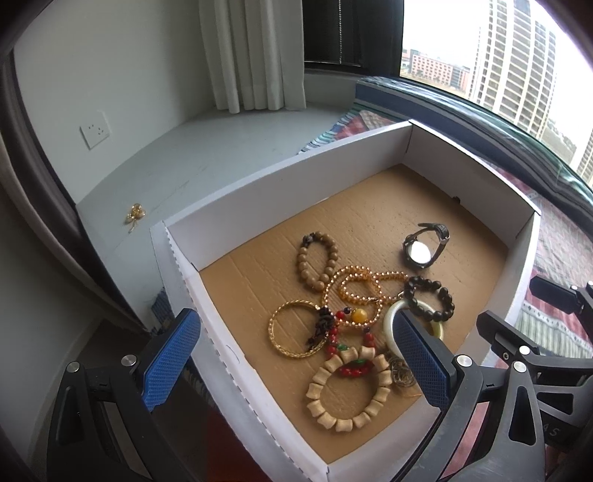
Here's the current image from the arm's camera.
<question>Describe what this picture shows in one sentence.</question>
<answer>An open white box holding bracelets, beads and a watch sits by a window, with black gripper fingers with blue pads in the foreground and tall buildings outside.</answer>
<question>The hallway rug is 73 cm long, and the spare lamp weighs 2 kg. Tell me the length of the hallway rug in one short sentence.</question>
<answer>The hallway rug is 73 cm long.</answer>
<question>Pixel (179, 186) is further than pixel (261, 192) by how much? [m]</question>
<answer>0.166</answer>
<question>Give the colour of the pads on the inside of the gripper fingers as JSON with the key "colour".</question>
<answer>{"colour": "blue"}</answer>
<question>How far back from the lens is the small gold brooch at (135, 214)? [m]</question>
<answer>0.392</answer>
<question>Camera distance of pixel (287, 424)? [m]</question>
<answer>0.160</answer>
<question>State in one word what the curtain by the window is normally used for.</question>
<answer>Shading</answer>
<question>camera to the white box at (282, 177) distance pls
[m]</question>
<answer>0.283</answer>
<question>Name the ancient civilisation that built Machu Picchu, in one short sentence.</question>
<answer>The Inca built Machu Picchu.</answer>
